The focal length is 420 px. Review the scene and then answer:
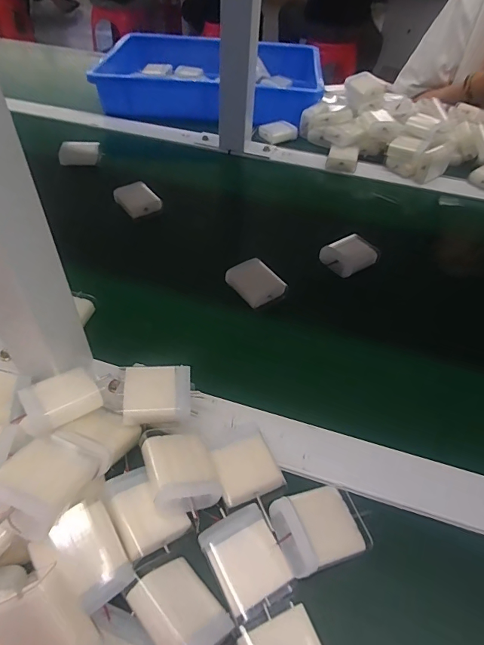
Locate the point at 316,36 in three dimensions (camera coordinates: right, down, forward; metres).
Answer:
(0.439, -1.688, 2.430)

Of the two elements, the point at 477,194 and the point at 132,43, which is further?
the point at 132,43

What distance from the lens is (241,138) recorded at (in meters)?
0.595

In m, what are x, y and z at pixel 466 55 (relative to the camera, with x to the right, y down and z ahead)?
(0.434, -0.514, 0.798)

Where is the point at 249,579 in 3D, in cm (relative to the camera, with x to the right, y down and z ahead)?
(0.4, 14.6, 24.0)

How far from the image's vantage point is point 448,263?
3.455ft

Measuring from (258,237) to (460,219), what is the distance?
1.933 feet

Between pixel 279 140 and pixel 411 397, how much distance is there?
0.739m

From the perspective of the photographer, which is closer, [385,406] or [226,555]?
[226,555]

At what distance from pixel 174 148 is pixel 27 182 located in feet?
1.411

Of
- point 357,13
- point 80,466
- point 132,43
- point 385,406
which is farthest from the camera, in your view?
point 357,13

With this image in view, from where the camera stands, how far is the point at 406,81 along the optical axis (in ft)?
2.860

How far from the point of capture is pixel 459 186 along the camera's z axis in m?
0.580

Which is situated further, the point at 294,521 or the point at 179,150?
the point at 179,150

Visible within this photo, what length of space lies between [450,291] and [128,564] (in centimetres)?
104.5

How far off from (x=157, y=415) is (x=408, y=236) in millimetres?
992

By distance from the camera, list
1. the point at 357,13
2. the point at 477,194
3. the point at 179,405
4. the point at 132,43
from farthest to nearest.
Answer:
the point at 357,13 > the point at 132,43 > the point at 477,194 > the point at 179,405

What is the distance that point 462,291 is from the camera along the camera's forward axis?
1044 millimetres

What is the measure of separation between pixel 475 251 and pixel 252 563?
99.7cm

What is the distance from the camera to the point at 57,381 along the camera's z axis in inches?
11.71

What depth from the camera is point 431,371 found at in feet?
3.484

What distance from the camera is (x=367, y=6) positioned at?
7.330 ft

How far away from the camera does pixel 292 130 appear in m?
0.642
